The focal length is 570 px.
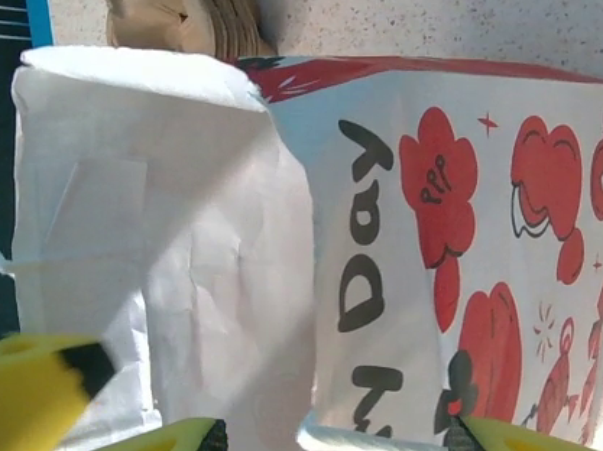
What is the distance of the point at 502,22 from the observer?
328 mm

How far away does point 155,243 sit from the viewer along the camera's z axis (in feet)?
0.76

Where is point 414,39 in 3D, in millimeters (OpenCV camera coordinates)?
(74, -122, 370)

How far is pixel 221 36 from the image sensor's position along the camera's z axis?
0.38 metres

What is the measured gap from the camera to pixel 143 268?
0.23 meters

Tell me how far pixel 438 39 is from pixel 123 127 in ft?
0.76

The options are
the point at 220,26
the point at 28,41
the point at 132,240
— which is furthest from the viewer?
the point at 28,41

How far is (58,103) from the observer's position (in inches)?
7.31

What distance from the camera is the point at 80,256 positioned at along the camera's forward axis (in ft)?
0.70

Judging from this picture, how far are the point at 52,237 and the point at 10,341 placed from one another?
0.124 ft

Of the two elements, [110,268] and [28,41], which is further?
[28,41]

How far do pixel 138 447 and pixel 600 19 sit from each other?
1.024 feet

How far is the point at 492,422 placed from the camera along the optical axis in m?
0.08

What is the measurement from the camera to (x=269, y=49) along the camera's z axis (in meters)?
0.45

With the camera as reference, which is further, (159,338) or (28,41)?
(28,41)

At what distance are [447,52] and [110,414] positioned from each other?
0.921 ft

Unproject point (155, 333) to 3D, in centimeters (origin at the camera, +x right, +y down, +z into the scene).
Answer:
(-6.0, 4.5, 23.7)

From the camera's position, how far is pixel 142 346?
234mm

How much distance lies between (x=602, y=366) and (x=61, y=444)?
269mm

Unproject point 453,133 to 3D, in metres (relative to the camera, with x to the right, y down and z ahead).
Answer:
(0.039, -0.023, 0.143)

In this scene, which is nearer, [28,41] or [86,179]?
[86,179]

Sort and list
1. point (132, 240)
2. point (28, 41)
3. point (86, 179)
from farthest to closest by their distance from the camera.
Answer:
point (28, 41) > point (132, 240) > point (86, 179)

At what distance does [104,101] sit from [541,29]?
0.802 ft
